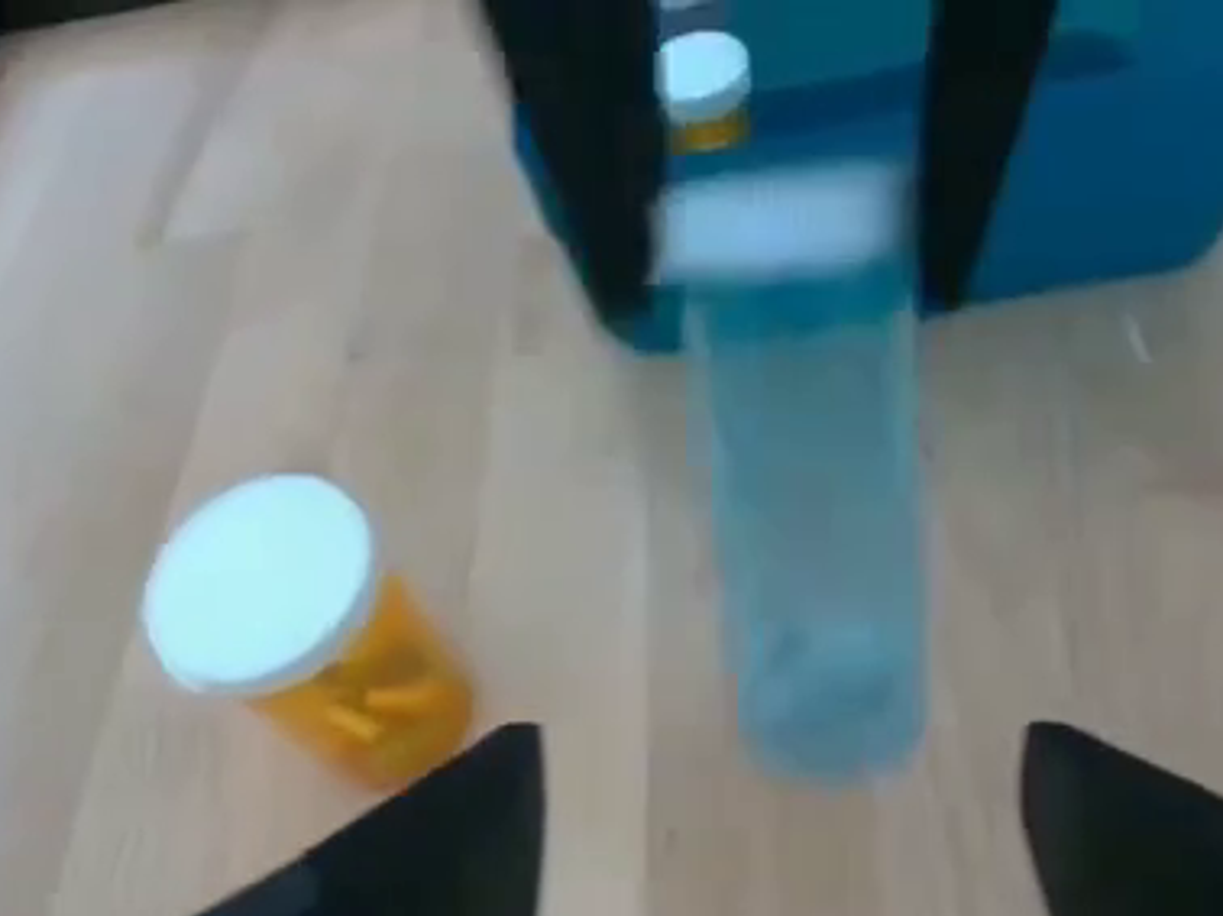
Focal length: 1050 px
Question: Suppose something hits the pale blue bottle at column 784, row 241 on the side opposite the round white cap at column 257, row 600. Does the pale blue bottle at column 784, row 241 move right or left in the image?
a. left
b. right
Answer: a.

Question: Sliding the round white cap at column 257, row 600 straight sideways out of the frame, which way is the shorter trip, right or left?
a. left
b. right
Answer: a.

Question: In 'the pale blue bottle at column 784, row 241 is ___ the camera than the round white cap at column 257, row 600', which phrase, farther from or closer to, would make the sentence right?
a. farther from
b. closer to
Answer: b.

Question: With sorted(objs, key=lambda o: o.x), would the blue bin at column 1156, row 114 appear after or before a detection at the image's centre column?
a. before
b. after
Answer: b.

